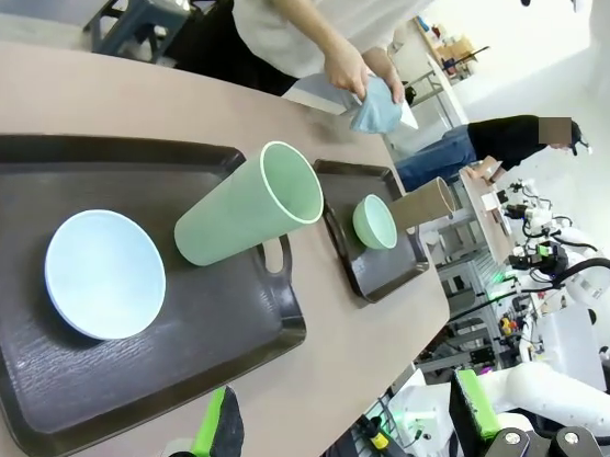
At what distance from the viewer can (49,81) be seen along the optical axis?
373mm

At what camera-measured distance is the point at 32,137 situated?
0.32m

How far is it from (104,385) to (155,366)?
6.5 cm

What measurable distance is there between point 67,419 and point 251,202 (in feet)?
0.84

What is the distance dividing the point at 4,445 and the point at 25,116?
31.4 cm

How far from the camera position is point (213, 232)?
0.41 metres

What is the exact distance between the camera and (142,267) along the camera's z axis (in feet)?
1.16

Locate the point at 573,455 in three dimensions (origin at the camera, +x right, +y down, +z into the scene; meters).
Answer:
(0.063, 0.053, 0.068)

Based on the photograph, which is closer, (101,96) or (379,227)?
(101,96)

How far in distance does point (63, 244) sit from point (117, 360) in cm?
12.2

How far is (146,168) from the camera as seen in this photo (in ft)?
1.50

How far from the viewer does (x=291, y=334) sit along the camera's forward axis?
1.771 ft

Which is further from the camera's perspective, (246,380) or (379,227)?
(379,227)

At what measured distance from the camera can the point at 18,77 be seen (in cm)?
33.4

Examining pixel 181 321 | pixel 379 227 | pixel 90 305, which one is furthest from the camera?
pixel 379 227

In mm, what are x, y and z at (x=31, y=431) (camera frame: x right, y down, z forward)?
(-222, 159, 236)

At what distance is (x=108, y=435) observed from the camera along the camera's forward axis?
295mm

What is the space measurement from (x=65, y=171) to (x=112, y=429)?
0.26m

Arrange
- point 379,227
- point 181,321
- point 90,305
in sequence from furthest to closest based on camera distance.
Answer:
point 379,227 > point 181,321 > point 90,305

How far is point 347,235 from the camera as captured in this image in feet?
2.48

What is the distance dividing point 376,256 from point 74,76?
64.8 centimetres

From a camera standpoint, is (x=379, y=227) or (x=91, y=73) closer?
(x=91, y=73)

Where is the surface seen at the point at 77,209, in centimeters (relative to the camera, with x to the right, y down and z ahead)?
(-23.1, -2.1, 35.9)
